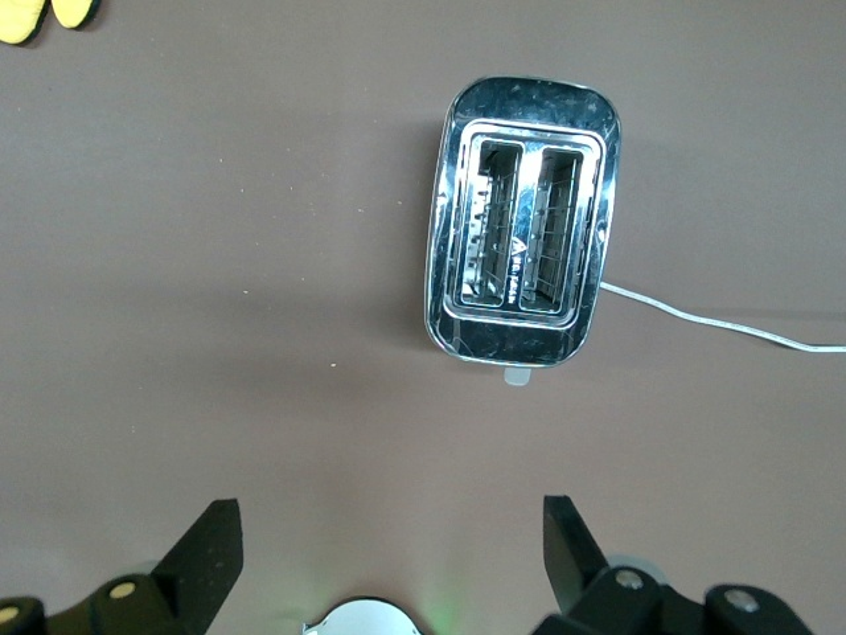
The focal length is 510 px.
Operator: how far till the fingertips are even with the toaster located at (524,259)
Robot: 29.3 centimeters
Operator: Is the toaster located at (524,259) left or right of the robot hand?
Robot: right
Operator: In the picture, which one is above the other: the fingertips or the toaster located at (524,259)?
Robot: the toaster located at (524,259)
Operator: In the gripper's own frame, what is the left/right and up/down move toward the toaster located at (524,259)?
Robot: 9.9 centimeters right / 7.8 centimeters up
